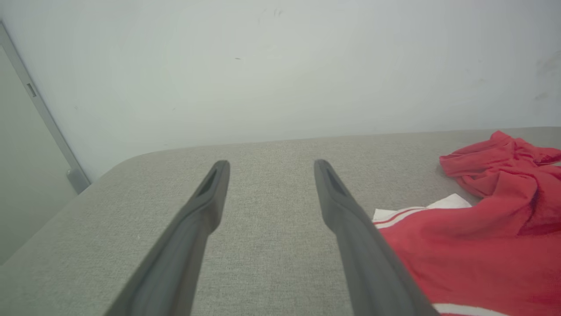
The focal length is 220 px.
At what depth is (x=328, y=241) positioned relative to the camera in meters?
0.237

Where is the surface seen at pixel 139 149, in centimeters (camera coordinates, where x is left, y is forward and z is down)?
(45.8, 70.1, -0.6)

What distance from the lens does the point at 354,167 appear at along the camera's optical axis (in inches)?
13.87

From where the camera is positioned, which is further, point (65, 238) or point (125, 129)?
point (125, 129)

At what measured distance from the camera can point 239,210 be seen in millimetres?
289

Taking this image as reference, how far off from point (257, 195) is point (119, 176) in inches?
11.92

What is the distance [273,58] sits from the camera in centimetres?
55.8

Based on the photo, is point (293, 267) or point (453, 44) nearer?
point (293, 267)

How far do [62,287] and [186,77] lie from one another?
20.10 inches

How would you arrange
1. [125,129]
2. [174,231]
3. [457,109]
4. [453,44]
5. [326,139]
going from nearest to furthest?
[174,231] < [326,139] < [453,44] < [457,109] < [125,129]

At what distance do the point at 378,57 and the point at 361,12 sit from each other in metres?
0.117

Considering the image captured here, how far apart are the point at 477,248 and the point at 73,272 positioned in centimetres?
42.6

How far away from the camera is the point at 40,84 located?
60.2cm

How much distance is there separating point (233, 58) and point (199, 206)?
0.558 meters

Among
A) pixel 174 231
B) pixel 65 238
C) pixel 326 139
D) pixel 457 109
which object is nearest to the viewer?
pixel 174 231

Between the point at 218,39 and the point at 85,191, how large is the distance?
1.453ft

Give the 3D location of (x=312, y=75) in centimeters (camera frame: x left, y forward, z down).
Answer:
(-9.1, 57.6, -20.3)

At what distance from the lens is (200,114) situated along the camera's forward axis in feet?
2.094

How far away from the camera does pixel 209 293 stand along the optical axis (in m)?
0.202

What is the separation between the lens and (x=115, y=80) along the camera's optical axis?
595 millimetres

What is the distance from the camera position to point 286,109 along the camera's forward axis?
0.622 meters

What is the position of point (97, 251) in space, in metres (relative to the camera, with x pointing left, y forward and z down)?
(0.224, 0.255, 0.125)

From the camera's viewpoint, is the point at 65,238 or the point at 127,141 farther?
the point at 127,141
